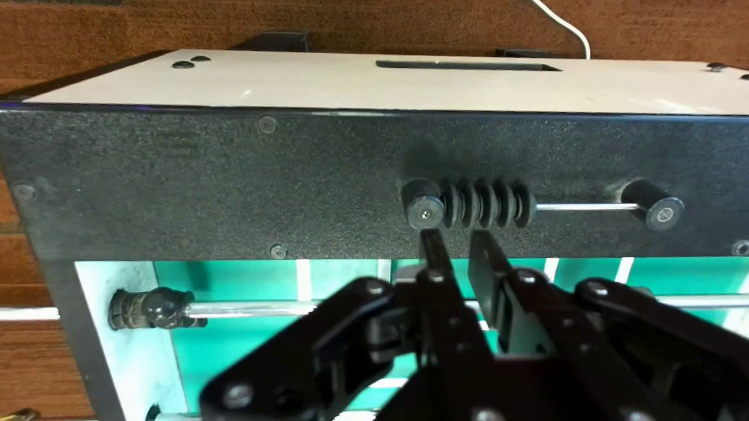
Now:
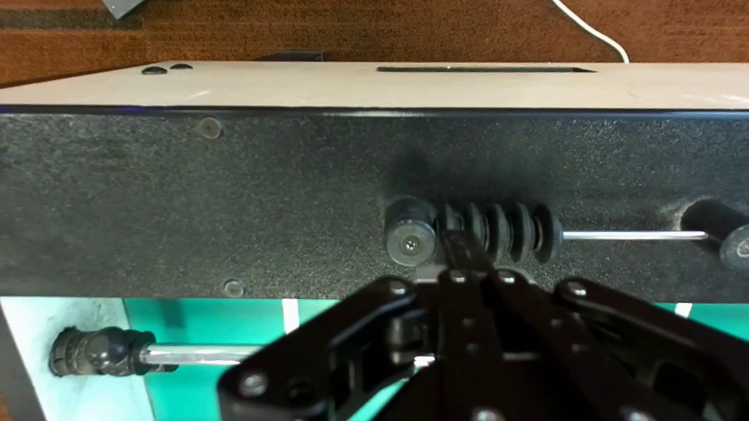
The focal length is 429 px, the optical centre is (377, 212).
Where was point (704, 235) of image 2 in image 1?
[636, 206]
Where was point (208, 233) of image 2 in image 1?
[259, 207]
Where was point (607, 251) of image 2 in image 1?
[567, 219]
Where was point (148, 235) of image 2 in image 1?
[211, 209]
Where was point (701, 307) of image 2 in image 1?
[640, 262]
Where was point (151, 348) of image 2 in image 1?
[192, 305]
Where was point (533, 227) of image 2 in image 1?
[515, 202]
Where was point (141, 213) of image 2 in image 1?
[206, 192]
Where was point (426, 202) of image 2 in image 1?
[433, 182]
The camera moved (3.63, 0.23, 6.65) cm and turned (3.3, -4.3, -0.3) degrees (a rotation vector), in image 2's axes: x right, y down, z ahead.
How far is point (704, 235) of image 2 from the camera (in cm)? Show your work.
Match in image 1: (636, 206)
Lens distortion: small
Without the rotation = (636, 206) rotated by (-3.3, 4.3, 0.3) degrees = (682, 233)
Shift in x = 682 - 704 = -22 px
Pixels from centre = 682 - 377 = 305 px
Depth = (focal length · move right - pixels from centre · move ahead) / shift = (429 · 3.63 - 305 · 6.65) / (-22) = (1557.27 - 2028.25) / (-22) = -470.98 / (-22) = 21.4 cm
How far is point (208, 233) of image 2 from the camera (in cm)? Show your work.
Match in image 1: (259, 207)
Lens distortion: small
Without the rotation = (259, 207) rotated by (-3.3, 4.3, 0.3) degrees = (293, 231)
Shift in x = 293 - 208 = 85 px
Pixels from centre = 293 - 377 = -84 px
Depth = (focal length · move right - pixels from centre · move ahead) / shift = (429 · 3.63 - (-84) · 6.65) / 85 = (1557.27 - (-558.6)) / 85 = 2115.87 / 85 = 24.9 cm
